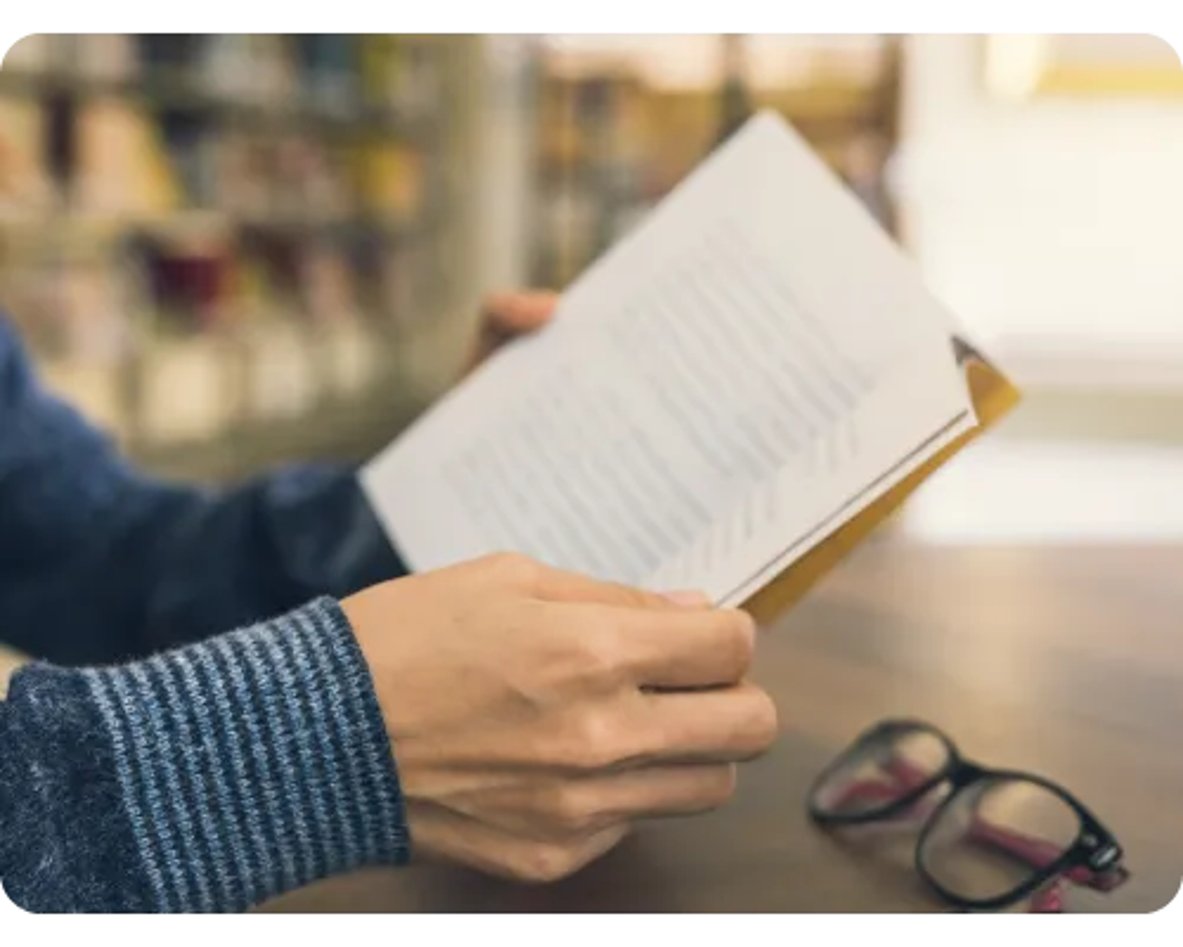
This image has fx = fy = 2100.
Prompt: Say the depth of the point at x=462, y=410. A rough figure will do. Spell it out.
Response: nine hundred fifty-six millimetres

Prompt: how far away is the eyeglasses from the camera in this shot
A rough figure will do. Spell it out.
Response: seven hundred forty-seven millimetres

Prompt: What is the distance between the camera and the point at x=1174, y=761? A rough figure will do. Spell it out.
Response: eight hundred thirty-five millimetres

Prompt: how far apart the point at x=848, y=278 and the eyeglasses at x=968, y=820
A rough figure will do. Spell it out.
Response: two hundred twenty-five millimetres

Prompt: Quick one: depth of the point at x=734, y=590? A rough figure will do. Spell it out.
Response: seven hundred fifty-seven millimetres

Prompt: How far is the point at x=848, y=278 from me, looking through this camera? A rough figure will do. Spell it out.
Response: eight hundred forty-three millimetres

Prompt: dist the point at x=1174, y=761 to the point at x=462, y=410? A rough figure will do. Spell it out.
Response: three hundred forty-five millimetres

